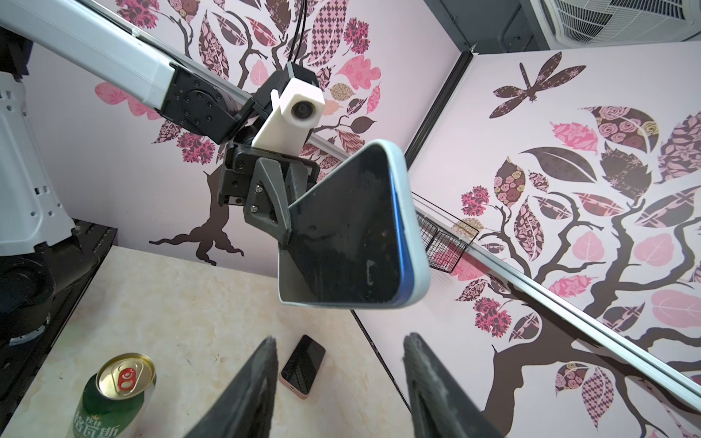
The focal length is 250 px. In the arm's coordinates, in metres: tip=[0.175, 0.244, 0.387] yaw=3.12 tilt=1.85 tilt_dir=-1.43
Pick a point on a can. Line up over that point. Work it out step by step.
Can: at (118, 391)
Where the gripper would land: below the picture
Offset right in the picture: about -0.133 m
Offset up in the picture: about 0.147 m
Picture right, in the arm's axes = (cos(yaw), sin(yaw)) = (cos(3.12), sin(3.12)) = (-1.000, 0.022)
Picture up, in the arm's axes = (-sin(yaw), cos(yaw)) = (-0.022, -1.000)
Move = offset right * picture right + offset up * picture up = -0.133 * (-1.000, 0.022) + 0.147 * (-0.022, -1.000) = (0.130, -0.150) m
Goal = tip + move = (0.175, 0.244) + (0.130, -0.150) = (0.305, 0.094) m
Distance to move = sqrt(0.130^2 + (-0.150)^2) = 0.198 m
Lined up to begin with (within 0.02 m)? 0.198 >= 0.02, so no
